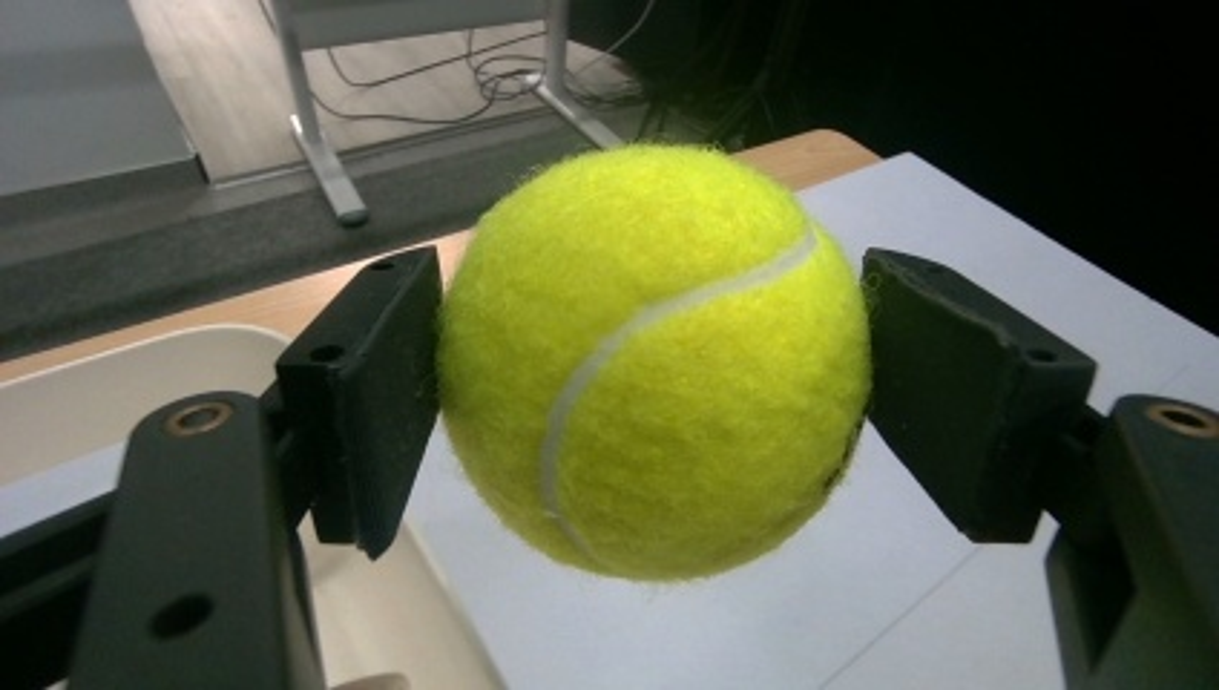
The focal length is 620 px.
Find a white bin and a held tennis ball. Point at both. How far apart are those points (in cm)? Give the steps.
White bin: pixel (102, 389), depth ≈ 18.9 cm
Held tennis ball: pixel (654, 357), depth ≈ 7.9 cm
Gap in the image plane ≈ 16.1 cm
Depth gap = 18.9 − 7.9 = 11.0 cm
Straight-line distance = √(gap in the image plane² + depth gap²) = √(16.1² + 11.0²) = 19.5 cm
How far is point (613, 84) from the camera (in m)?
2.155
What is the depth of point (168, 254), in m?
1.339
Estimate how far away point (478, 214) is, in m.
1.573
